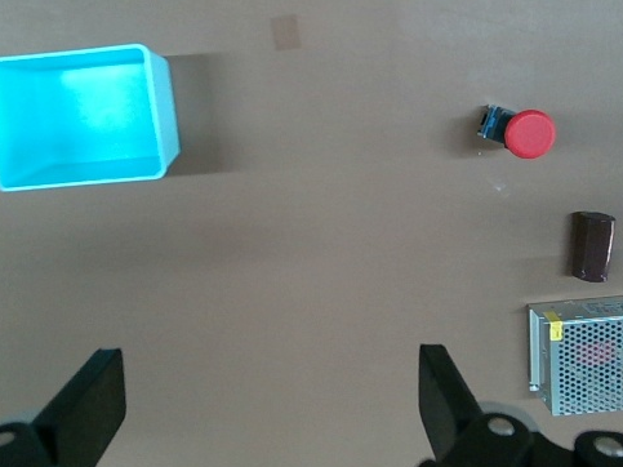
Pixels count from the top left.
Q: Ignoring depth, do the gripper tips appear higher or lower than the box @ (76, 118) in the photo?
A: In the photo, the gripper tips appear lower than the box @ (76, 118).
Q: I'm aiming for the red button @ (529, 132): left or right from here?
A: I'd say right.
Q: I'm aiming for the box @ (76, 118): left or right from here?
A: I'd say left.
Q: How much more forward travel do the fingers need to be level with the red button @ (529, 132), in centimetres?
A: The red button @ (529, 132) is 22.8 centimetres ahead.
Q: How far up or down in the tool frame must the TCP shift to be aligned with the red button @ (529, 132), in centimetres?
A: It's 7.1 centimetres up in the gripper's frame.
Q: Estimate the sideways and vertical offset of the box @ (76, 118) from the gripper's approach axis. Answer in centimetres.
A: It's 20.6 centimetres left and 8.4 centimetres up in the gripper's frame.
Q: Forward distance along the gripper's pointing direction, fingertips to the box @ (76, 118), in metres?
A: 0.312 metres from the fingertips.
